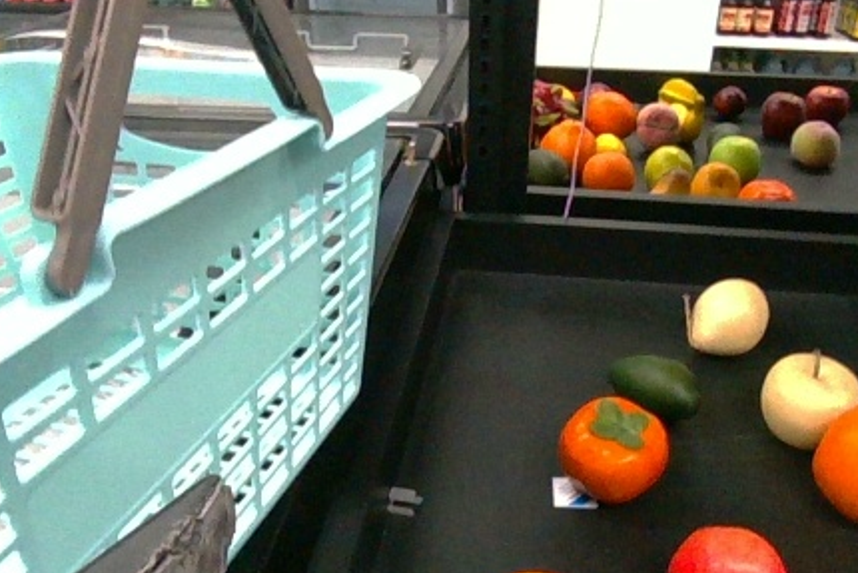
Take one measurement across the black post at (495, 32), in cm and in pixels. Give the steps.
Real size ≈ 7.3 cm
Edges: (472, 32), (536, 34)
Size in the image = √((536 − 472)² + (34 − 32)²) = 64 px
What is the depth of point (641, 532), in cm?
62.1
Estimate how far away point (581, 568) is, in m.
0.587
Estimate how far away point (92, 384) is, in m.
0.243
